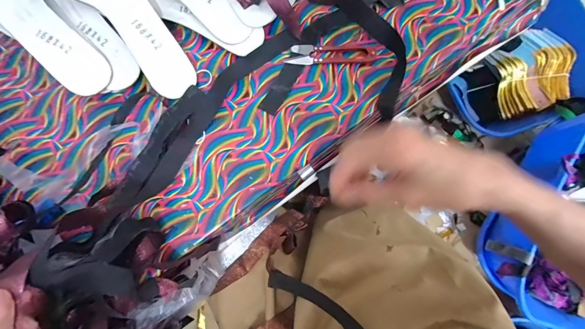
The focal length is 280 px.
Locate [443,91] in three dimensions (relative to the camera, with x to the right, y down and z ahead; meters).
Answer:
(0.552, -0.266, 1.043)

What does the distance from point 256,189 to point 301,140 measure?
7.9 cm

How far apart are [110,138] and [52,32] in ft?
0.453

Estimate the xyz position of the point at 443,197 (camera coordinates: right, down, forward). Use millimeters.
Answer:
(118, 26, 222)

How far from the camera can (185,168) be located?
33.8 centimetres

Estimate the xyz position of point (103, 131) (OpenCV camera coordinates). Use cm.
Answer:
(-22.7, -3.9, 34.2)

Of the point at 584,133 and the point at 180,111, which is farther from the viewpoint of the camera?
the point at 584,133

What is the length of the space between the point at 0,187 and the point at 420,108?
1.102 meters

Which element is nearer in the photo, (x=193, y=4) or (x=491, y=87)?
(x=193, y=4)

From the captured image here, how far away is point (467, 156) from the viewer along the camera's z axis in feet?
0.749

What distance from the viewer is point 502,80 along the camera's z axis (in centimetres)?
95.5

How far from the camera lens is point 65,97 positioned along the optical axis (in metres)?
0.360

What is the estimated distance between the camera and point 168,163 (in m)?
0.333

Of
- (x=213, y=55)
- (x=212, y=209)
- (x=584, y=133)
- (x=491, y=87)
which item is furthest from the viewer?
(x=491, y=87)

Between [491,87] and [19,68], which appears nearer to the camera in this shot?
[19,68]

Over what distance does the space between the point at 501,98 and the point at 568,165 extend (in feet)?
1.292

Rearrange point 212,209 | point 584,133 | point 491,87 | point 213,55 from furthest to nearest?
point 491,87 → point 584,133 → point 213,55 → point 212,209

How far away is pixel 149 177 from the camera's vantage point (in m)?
0.331

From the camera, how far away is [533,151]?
0.838 meters

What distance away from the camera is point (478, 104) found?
1011mm

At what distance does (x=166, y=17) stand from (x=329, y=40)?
0.686 ft

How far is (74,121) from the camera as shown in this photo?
0.355 m

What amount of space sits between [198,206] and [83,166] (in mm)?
151
